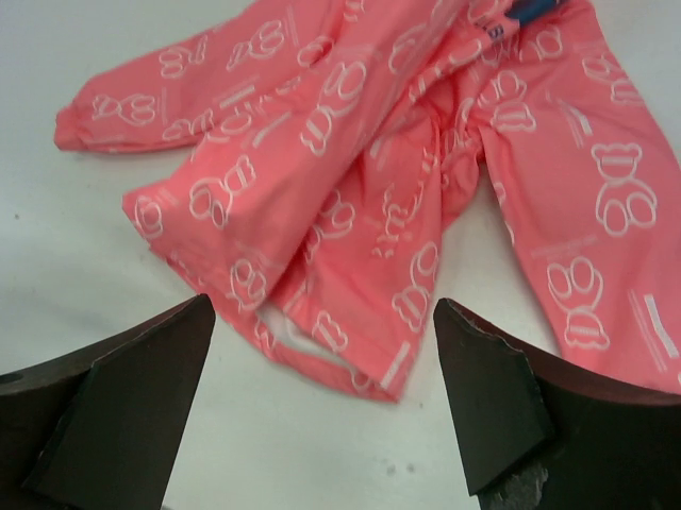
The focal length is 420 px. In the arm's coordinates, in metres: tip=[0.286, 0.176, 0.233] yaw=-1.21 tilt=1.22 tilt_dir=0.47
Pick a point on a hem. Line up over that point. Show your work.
Hem: at (331, 352)
Where the gripper would land: (399, 355)
Offset right in the picture ≈ -0.055 m
Offset up in the picture ≈ 0.004 m
Picture right, in the arm's axes = (cos(yaw), sin(yaw)) = (cos(-1.21), sin(-1.21)) = (0.353, -0.936)
Picture up, in the arm's axes = (-sin(yaw), cos(yaw)) = (0.936, 0.353)
Move = offset right * picture right + offset up * picture up = -0.055 * (0.353, -0.936) + 0.004 * (0.936, 0.353) = (-0.016, 0.053) m
Goal = tip + move = (0.286, 0.176) + (-0.016, 0.053) = (0.270, 0.229) m
Length of the move = sqrt((-0.016)^2 + 0.053^2) = 0.055 m
Lined up to begin with (within 0.02 m)? 0.055 >= 0.02, so no
